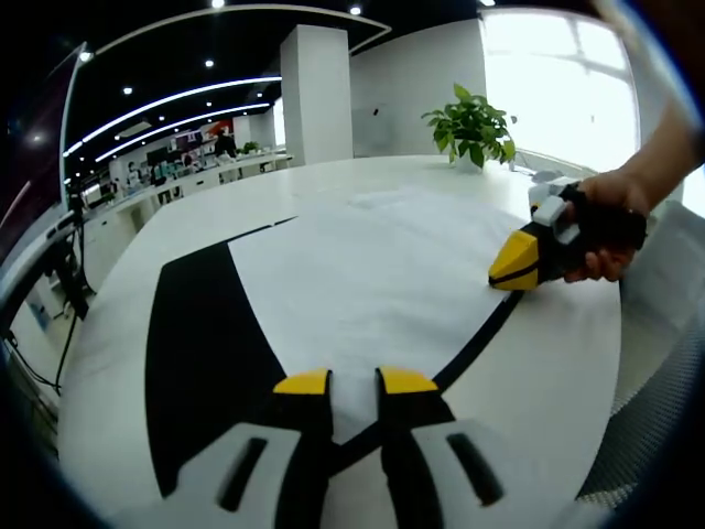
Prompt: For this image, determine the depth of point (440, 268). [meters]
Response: 0.199 m

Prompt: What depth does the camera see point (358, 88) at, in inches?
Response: 121.6 in

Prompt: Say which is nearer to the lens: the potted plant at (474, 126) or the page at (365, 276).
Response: the page

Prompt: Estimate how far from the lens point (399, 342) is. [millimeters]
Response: 138 mm

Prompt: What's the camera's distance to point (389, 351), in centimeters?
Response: 13.3 cm

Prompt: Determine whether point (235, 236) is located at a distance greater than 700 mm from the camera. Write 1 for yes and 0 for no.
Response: 0

